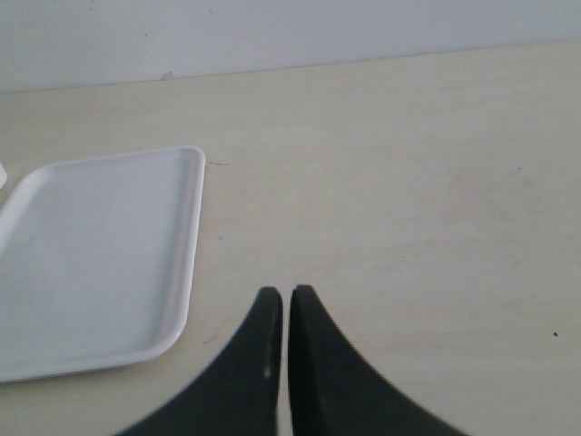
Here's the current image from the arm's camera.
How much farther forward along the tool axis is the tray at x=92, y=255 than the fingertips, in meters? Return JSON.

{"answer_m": 0.246}

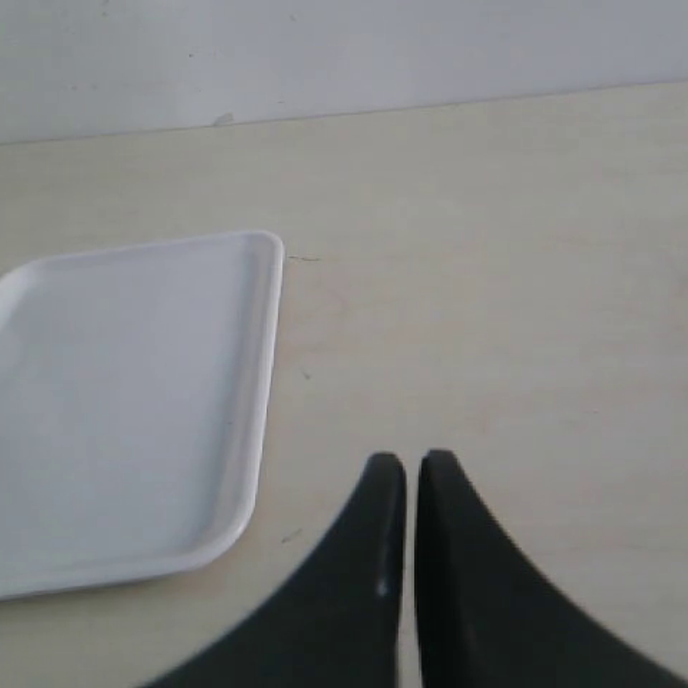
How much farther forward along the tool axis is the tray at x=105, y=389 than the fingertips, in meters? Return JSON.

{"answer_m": 0.256}

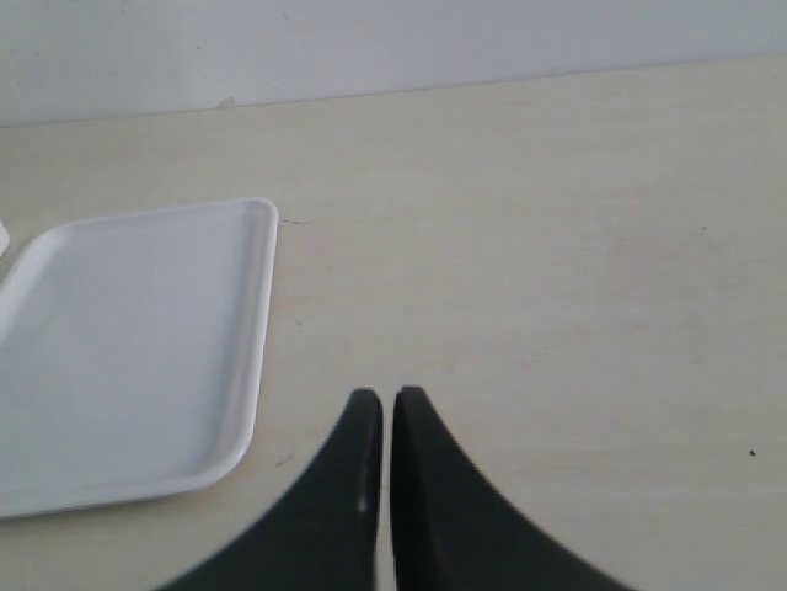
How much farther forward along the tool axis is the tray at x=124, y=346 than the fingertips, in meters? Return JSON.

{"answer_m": 0.245}

